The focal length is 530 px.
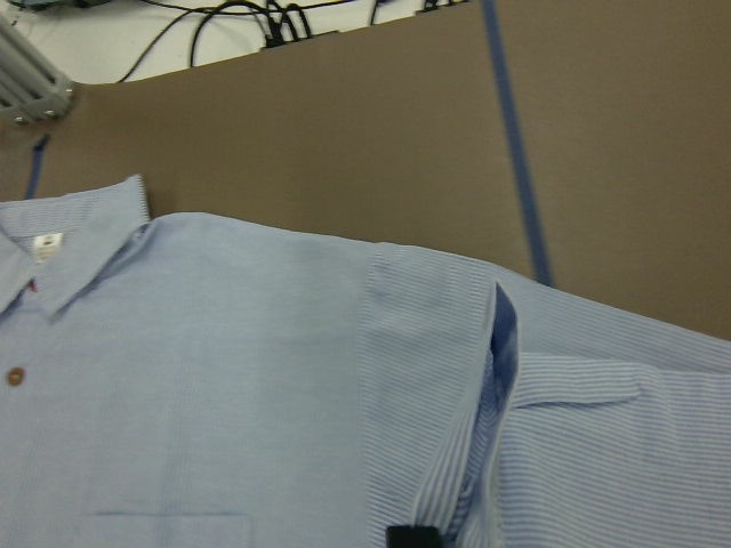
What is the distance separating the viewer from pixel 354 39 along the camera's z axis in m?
0.43

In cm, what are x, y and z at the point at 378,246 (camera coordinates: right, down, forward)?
(0.8, -1.7, 34.8)

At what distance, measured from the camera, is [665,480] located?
0.26 metres

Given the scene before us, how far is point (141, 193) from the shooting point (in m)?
0.40

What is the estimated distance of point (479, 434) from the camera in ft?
0.80

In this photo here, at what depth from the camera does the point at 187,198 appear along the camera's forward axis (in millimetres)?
407

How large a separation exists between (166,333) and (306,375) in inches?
4.29

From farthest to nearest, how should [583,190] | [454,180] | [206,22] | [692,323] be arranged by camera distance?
[206,22]
[454,180]
[583,190]
[692,323]

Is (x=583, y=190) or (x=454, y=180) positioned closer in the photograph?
(x=583, y=190)

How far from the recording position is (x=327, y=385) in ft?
1.04

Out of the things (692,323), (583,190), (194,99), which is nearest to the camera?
(692,323)

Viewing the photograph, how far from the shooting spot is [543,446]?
26.8cm

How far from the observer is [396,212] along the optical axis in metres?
0.36

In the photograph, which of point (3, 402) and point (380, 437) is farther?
point (3, 402)

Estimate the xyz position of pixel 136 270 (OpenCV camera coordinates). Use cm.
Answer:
(-17.0, -0.2, 38.9)

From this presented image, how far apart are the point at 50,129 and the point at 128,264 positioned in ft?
0.61

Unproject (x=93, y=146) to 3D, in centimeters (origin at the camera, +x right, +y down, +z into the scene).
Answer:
(-23.6, -10.9, 45.5)

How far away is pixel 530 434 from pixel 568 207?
0.14m

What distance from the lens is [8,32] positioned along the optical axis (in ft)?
1.34

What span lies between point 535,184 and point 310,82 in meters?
0.20

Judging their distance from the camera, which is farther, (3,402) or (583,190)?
(3,402)

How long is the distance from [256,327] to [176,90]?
245mm

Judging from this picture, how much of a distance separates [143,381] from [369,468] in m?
0.16
